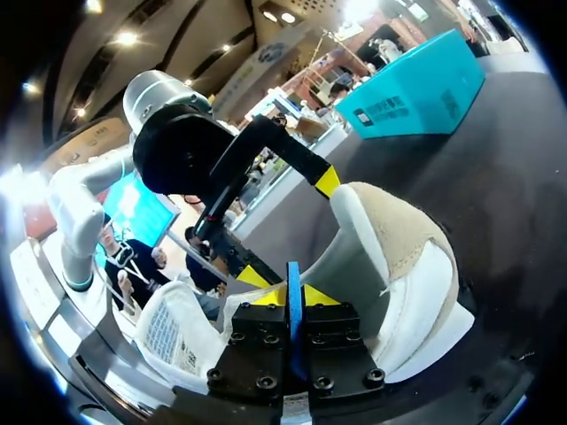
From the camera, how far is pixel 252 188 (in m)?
1.987

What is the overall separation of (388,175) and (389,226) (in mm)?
259

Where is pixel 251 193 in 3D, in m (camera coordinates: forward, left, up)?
(1.953, 0.486, 0.261)

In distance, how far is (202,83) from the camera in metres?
4.523

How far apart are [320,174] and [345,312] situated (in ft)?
0.313

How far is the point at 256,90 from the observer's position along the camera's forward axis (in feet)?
17.032

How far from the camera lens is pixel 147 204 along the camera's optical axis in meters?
1.093

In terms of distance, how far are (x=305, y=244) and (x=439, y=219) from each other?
0.246 m

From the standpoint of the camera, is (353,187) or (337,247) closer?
(353,187)

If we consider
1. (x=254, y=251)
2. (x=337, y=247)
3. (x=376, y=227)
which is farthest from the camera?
(x=254, y=251)

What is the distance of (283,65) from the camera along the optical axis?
478.9cm

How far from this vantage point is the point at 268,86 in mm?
5178

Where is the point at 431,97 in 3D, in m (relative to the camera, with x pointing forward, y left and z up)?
(0.186, -0.208, 0.185)

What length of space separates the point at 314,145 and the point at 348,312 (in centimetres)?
127.1

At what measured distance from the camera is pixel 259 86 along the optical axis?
5.134 m

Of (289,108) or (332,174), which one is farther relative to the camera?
(289,108)

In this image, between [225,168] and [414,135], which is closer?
[225,168]

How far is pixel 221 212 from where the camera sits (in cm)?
17.3

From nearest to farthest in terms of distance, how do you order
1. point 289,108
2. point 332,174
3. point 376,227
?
point 376,227, point 332,174, point 289,108

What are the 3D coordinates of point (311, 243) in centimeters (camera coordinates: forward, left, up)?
(34.0, -2.7, -4.8)

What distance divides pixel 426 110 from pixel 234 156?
30.6 centimetres

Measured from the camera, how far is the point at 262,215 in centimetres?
130.4

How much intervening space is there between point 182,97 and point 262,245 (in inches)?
18.80
